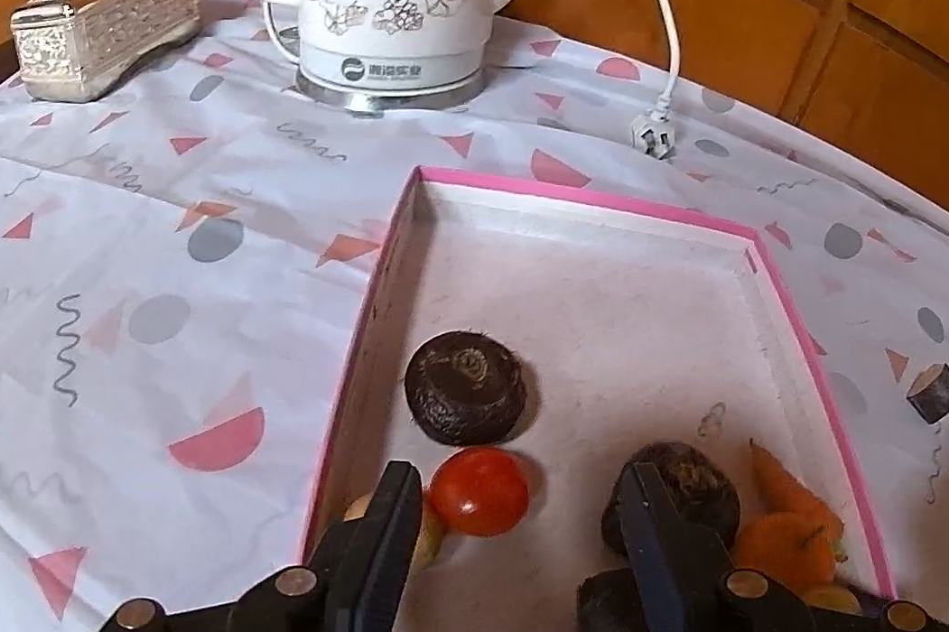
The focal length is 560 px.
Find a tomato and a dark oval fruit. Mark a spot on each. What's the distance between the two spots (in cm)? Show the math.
Tomato: at (479, 487), depth ≈ 15.8 cm
Dark oval fruit: at (465, 390), depth ≈ 18.2 cm
Offset in the image plane ≈ 2.7 cm
Depth offset = 18.2 - 15.8 = 2.4 cm
Total distance = √(offset in the image plane² + depth offset²) = √(2.7² + 2.4²) = 3.6 cm
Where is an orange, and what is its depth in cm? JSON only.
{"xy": [786, 544], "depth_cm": 14.7}
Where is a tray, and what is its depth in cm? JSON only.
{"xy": [650, 320], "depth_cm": 25.7}
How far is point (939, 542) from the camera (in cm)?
20.2
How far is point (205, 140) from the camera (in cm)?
30.6
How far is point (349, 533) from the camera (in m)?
0.091
